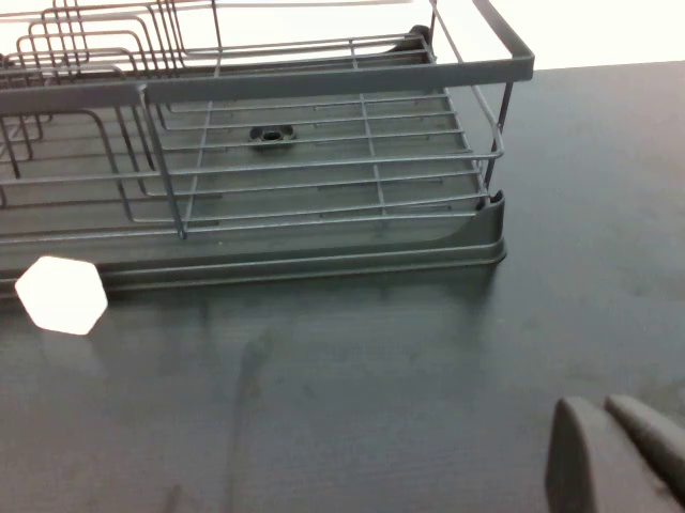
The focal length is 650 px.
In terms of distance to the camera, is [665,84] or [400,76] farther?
[665,84]

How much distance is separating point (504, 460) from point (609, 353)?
0.092 meters

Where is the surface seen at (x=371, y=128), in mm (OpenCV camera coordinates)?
(27, -117, 534)

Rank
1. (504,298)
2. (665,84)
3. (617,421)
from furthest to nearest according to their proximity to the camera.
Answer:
(665,84), (504,298), (617,421)

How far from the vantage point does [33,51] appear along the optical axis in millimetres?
604

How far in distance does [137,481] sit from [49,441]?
0.052 m

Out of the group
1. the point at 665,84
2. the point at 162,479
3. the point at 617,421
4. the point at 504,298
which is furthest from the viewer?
the point at 665,84

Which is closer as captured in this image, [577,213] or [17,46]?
[577,213]

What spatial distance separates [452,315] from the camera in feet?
1.247

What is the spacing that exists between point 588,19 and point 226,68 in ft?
1.210

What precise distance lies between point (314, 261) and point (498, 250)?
11.9 cm

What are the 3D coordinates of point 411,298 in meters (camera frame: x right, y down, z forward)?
(0.044, 0.017, 0.392)

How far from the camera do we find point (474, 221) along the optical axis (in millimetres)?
426

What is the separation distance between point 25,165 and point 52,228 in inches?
3.60

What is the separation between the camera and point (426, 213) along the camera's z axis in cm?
43.8

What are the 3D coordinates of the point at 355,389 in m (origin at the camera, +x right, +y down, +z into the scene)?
(0.009, 0.063, 0.346)

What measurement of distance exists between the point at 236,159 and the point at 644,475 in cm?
44.1

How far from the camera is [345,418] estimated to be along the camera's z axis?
334 millimetres

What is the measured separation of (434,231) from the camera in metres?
0.430

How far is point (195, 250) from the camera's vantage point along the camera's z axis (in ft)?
1.377

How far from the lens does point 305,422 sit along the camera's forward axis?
1.091 ft

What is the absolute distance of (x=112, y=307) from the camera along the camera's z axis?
0.393 meters

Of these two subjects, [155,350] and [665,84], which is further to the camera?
[665,84]
